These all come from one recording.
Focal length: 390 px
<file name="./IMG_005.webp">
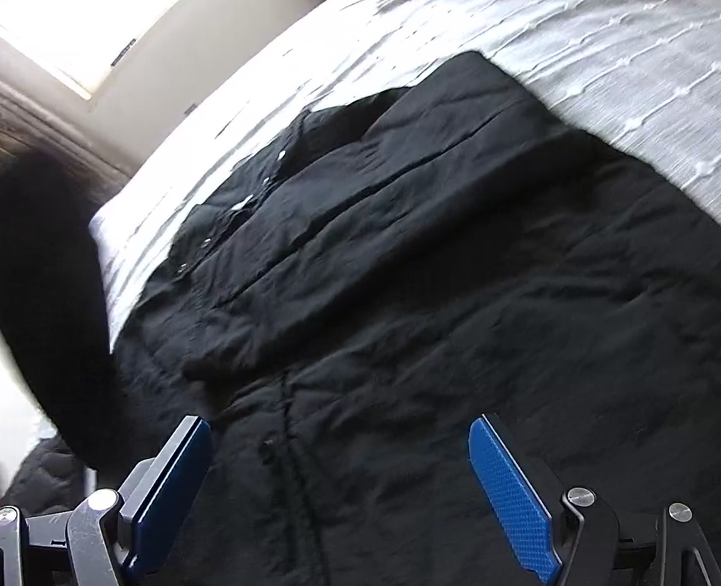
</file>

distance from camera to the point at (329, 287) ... 0.232 metres
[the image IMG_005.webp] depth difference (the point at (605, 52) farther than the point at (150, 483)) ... 0.158 metres
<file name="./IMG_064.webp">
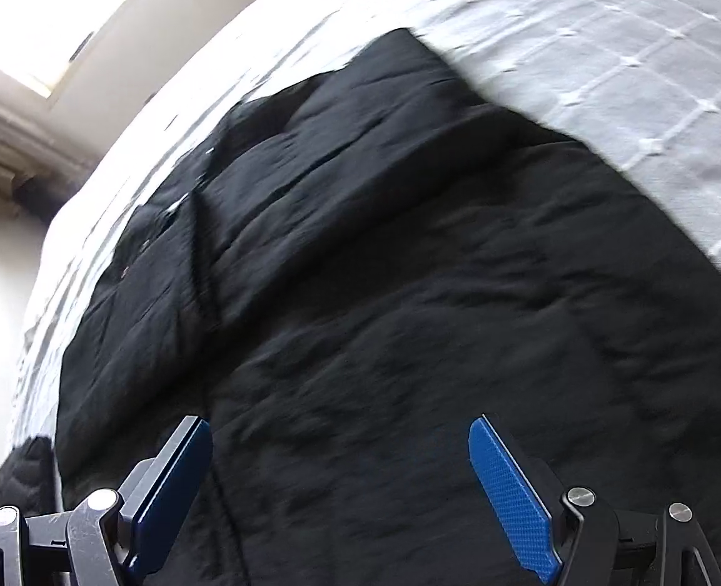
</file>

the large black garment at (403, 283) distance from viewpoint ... 0.169 metres
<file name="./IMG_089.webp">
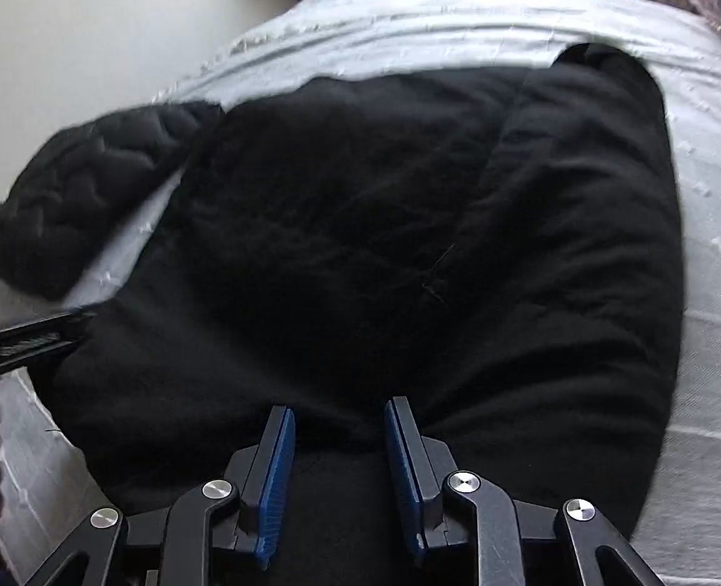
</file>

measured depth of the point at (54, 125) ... 0.802 metres
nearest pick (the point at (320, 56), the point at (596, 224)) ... the point at (596, 224)
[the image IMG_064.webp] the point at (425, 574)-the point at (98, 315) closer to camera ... the point at (425, 574)
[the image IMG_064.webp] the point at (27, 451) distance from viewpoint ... 0.339 metres
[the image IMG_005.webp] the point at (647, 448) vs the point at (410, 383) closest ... the point at (647, 448)
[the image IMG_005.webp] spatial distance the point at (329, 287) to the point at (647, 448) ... 0.189 metres
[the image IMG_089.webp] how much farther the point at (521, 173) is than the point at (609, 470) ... 0.059 metres
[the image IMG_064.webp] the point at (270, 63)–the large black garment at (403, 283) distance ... 0.507 metres
